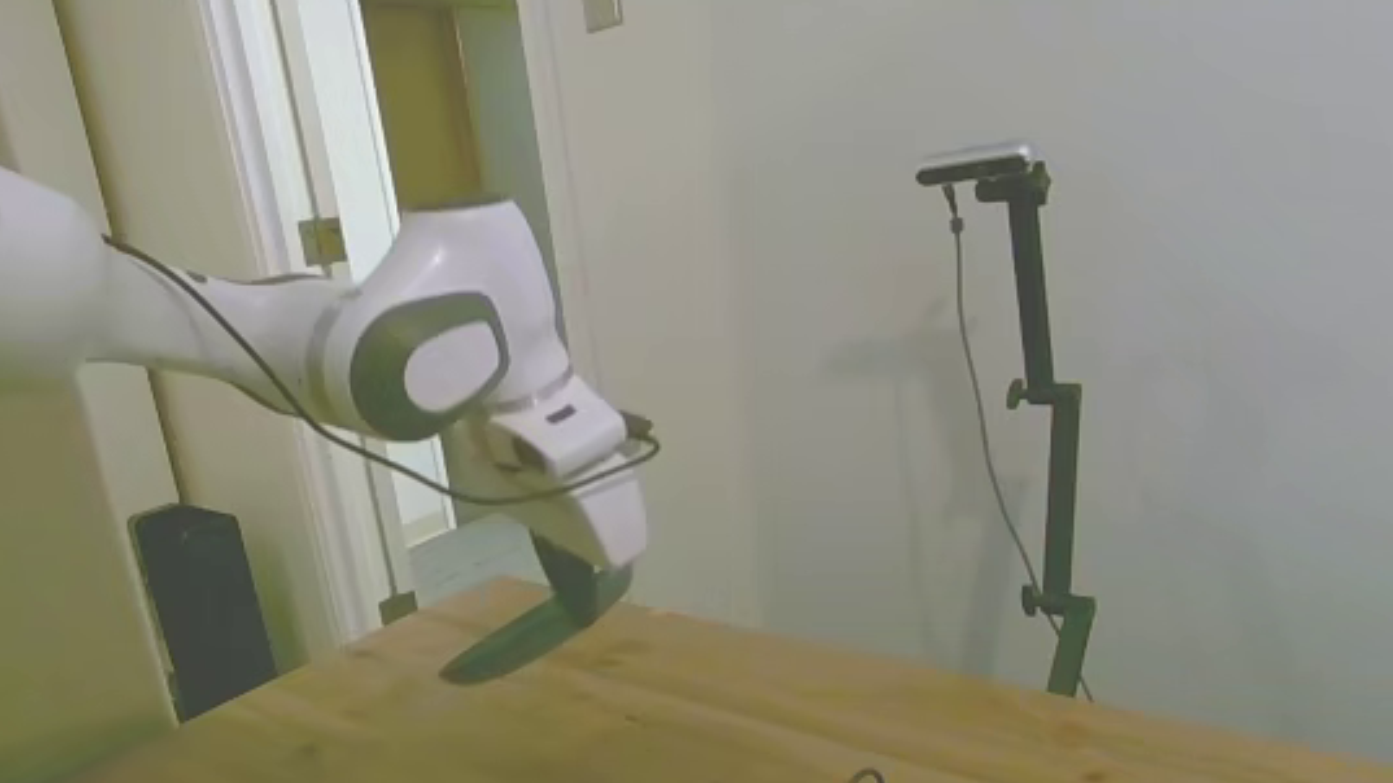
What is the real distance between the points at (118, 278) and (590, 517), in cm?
30.9
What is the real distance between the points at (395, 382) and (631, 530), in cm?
19.3
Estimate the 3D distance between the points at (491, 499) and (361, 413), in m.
0.222
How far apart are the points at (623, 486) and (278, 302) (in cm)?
25.3
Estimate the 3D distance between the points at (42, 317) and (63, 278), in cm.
2.0
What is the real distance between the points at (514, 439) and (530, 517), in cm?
10.0
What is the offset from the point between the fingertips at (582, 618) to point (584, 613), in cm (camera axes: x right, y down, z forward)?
0.3, -0.6, -1.4
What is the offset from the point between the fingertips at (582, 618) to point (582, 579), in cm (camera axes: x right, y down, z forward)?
0.2, -3.5, -3.3
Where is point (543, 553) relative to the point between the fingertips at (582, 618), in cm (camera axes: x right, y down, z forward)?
-2.9, -5.5, -2.7
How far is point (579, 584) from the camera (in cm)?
78.8
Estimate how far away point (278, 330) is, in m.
0.642
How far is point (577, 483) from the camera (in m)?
0.671
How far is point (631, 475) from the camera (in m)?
0.688
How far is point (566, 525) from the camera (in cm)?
71.6
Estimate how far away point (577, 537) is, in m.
0.713
